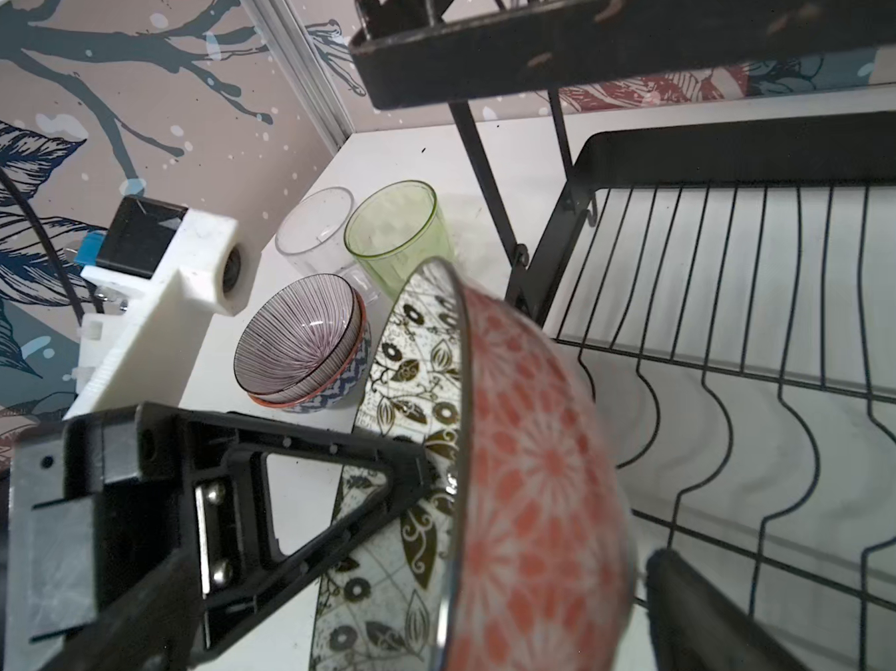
- Compute the depth of the top bowl at (294, 334) in camera coordinates. Round it. Tell me briefly.
- 40 cm from the camera.
- can u tell if the top bowl at (294, 334) is left or right of gripper
Tell me briefly.
- Left, I think.
